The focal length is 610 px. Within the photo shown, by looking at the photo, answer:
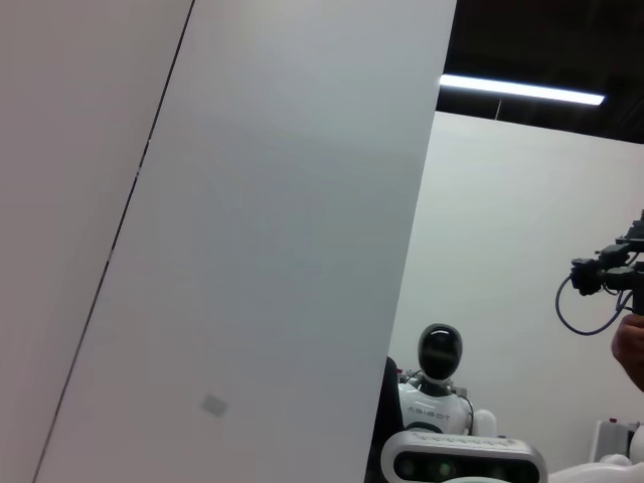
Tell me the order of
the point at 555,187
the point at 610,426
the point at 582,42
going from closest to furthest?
the point at 610,426
the point at 555,187
the point at 582,42

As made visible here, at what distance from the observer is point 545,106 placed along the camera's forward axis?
412.9 cm

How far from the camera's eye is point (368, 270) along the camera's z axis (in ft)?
2.696

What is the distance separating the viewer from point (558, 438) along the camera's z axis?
106.35 inches

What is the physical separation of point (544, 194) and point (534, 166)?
160 millimetres

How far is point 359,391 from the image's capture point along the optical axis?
2.543 feet

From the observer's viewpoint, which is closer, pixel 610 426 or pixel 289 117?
pixel 289 117

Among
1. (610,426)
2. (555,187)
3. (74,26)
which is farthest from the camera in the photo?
(555,187)

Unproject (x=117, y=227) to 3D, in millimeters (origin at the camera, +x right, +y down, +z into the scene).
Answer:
(-275, -22, 855)

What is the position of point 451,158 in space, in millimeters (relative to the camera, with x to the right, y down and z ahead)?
(702, -441, 3172)

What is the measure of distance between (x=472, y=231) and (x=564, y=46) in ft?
4.634

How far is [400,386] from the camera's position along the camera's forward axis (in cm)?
231.6

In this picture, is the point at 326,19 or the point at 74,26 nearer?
the point at 74,26

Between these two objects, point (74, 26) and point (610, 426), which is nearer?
point (74, 26)

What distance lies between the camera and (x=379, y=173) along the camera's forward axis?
86.3 cm

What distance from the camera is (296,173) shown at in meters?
0.869

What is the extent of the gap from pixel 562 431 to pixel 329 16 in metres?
2.369

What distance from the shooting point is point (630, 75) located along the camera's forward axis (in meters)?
3.665

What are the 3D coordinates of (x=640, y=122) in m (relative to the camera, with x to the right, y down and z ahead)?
(2.091, -0.783, 3.982)

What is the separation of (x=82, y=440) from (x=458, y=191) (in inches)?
102.10

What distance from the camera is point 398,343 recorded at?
2851 millimetres

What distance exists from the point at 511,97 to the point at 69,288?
382.3cm

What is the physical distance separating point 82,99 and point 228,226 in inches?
9.69
